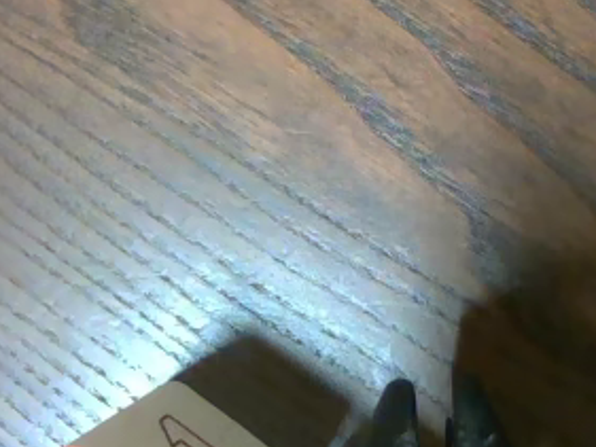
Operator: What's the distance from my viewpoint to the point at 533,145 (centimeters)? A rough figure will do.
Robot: 11 centimeters
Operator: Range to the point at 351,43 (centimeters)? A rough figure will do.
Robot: 11 centimeters
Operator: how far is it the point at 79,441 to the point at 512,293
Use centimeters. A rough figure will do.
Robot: 7 centimeters
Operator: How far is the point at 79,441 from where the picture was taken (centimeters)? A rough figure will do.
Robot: 10 centimeters
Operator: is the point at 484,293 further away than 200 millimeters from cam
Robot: no
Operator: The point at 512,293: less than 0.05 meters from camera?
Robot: no
